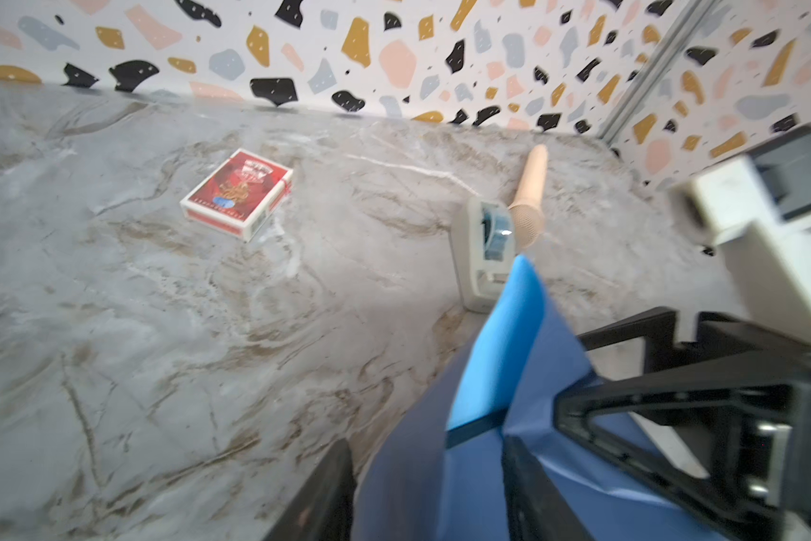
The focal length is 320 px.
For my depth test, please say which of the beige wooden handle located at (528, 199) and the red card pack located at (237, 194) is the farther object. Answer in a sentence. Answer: Of the beige wooden handle located at (528, 199) and the red card pack located at (237, 194), the one farther from the camera is the beige wooden handle.
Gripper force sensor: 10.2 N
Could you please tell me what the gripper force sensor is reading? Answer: The gripper force sensor is reading 10.2 N.
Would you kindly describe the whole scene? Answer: A black gripper is at a blue, folded-looking item in the foreground, above a grey and brown marbled surface. A small red and white pack and a pale tape dispenser rest on the surface, with a beige wooden-looking object behind the dispenser. At the back is a white wall with a pattern of coloured chips.
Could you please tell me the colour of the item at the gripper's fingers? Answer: The item at the gripper's fingers is blue.
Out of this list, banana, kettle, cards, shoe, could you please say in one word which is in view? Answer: Cards
